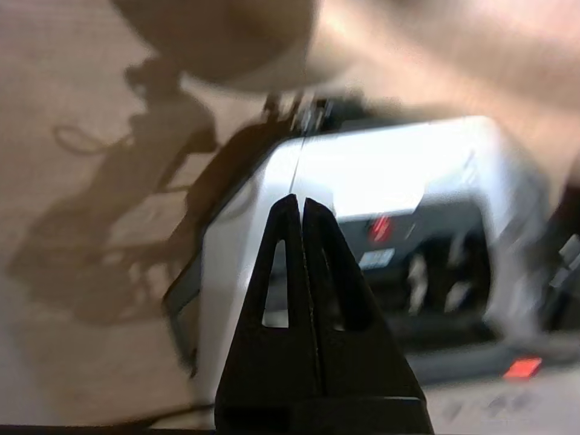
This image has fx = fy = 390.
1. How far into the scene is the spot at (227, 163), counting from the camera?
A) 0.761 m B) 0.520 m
A
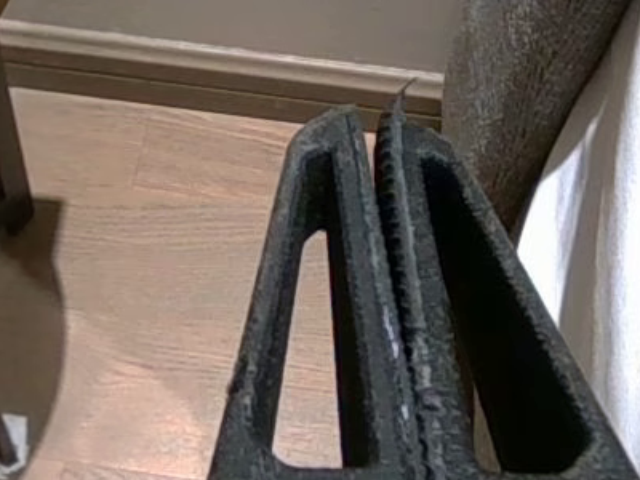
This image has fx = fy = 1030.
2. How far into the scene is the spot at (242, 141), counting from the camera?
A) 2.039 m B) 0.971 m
B
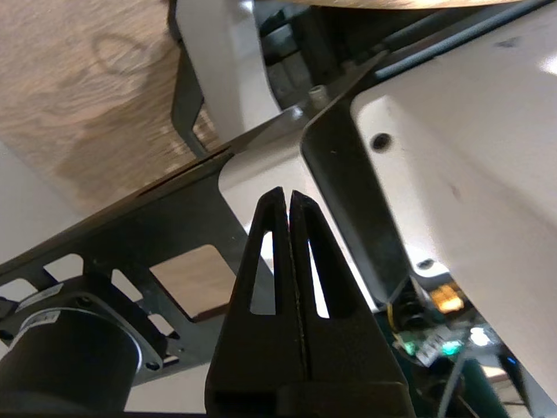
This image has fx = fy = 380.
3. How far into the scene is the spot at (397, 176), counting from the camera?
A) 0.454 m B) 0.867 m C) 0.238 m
C
